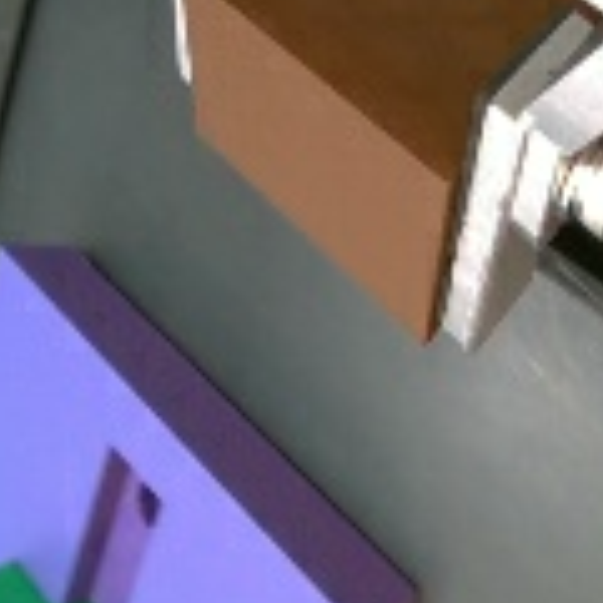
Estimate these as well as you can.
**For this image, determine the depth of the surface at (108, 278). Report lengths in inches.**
16.6 inches

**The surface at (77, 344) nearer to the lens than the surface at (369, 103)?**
no

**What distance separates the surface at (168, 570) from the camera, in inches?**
13.2 inches

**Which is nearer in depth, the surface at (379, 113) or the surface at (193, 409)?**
the surface at (379, 113)

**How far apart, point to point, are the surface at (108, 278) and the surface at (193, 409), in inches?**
3.9 inches

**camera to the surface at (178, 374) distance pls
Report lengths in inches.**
14.6 inches

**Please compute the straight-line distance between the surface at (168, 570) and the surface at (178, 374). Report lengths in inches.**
2.8 inches

